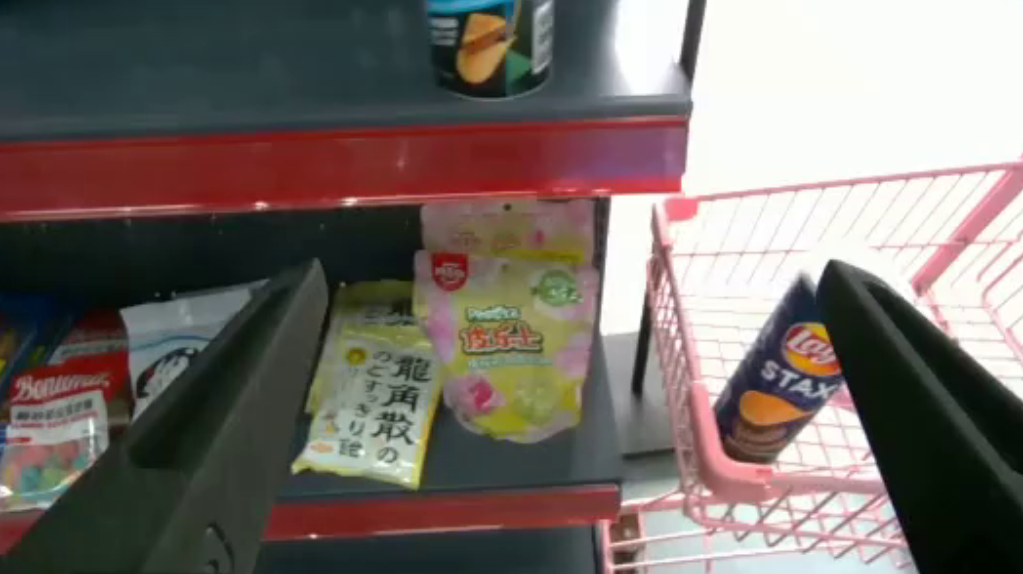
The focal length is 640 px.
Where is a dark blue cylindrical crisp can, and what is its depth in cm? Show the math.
Position in the image: (785, 375)
Opposite edges: (748, 352), (825, 402)
Span in pixels = sqrt((825 - 748)**2 + (402 - 352)**2) = 92 px
Real span ~ 6.3 cm
Distance = focal length * real span / span in pixels = 640 * 6.3 / 92 = 43.8 cm
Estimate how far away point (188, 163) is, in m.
0.332
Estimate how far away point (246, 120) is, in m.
0.330
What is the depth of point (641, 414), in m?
1.227
